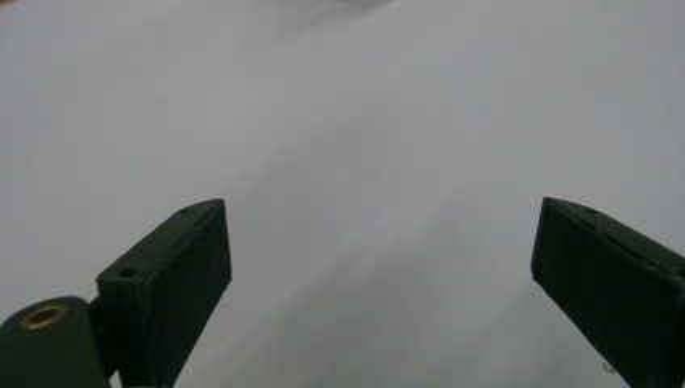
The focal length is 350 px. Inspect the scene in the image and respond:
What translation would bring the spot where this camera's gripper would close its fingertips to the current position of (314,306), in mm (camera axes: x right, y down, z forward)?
(-21, 36, 22)

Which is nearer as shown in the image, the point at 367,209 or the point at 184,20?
the point at 367,209

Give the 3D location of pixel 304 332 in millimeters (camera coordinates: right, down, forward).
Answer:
(-14, 51, 131)

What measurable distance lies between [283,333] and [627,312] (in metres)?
0.104

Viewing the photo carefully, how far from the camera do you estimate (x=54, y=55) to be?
9.58 inches

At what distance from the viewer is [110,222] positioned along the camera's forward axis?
166mm

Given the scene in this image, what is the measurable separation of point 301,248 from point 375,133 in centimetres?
6.9

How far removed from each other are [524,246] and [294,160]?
0.108m

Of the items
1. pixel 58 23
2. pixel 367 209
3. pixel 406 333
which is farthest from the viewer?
pixel 58 23

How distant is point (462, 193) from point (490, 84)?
0.070 m

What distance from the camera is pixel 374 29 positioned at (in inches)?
8.65

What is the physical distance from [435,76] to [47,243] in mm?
211

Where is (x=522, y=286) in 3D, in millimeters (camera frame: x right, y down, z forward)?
(67, 35, 131)

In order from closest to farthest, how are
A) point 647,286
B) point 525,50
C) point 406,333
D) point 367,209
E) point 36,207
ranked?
point 647,286, point 406,333, point 367,209, point 36,207, point 525,50

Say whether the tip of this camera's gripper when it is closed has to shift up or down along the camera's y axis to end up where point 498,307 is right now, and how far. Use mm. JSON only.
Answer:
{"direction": "down", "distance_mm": 34}

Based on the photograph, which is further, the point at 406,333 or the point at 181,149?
the point at 181,149

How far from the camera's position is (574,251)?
0.082 meters

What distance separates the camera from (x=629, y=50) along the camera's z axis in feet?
0.613

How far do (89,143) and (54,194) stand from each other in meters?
0.034

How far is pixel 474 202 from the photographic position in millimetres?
150

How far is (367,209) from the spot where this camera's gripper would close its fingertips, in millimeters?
41

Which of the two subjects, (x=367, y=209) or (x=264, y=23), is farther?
(x=264, y=23)

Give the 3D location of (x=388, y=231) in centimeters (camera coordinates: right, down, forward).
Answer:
(1.9, 1.6, 14.8)

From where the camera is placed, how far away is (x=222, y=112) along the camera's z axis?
0.196 meters

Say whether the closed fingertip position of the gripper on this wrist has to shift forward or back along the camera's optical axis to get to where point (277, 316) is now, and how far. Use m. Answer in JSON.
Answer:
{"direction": "forward", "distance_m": 0.021}

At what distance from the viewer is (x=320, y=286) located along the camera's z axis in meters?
0.139

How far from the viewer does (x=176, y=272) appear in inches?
2.76
